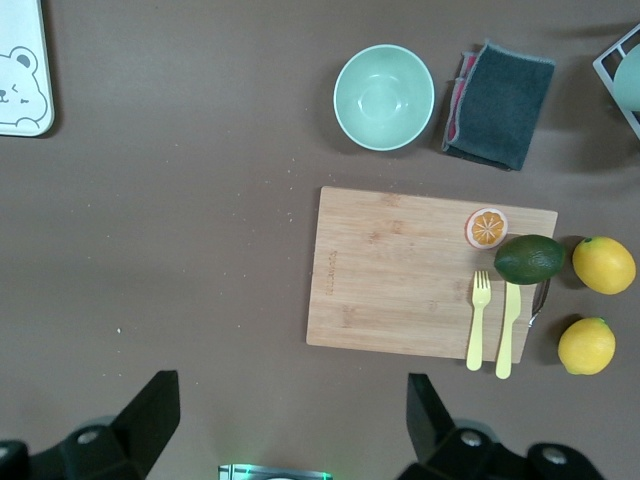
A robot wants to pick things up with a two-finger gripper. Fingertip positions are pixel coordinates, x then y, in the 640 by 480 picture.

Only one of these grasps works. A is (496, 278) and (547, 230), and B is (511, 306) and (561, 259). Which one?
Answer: A

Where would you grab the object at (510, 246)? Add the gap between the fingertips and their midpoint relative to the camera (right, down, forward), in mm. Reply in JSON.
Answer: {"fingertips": [[503, 284], [551, 233]], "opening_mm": 90, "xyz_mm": [274, 24, 515]}

